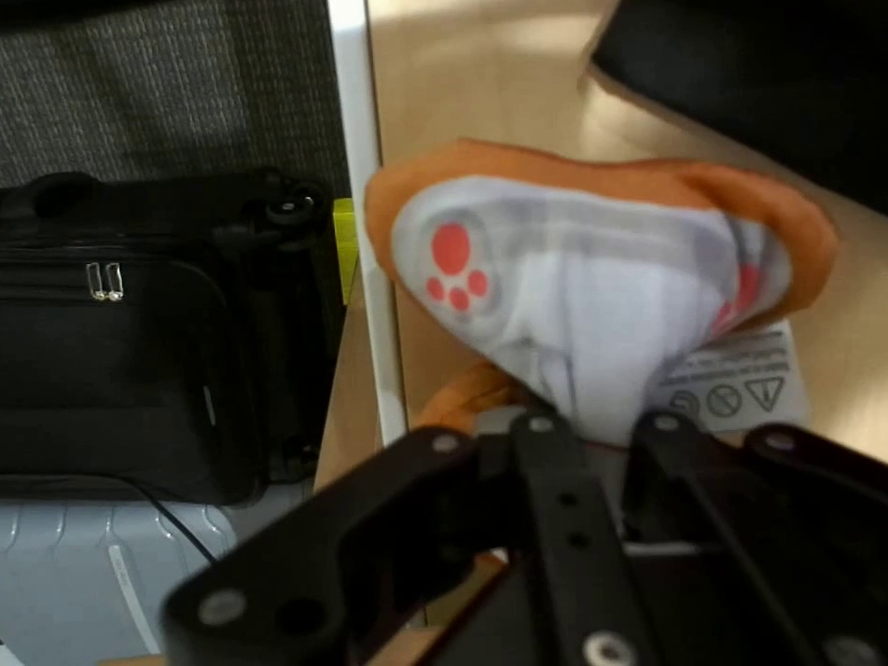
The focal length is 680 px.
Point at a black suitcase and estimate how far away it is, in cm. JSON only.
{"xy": [94, 322], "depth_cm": 71.1}
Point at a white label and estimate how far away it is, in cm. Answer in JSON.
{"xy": [737, 387], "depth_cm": 15.1}
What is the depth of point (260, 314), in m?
0.752
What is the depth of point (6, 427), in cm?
78.3
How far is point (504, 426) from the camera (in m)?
0.140
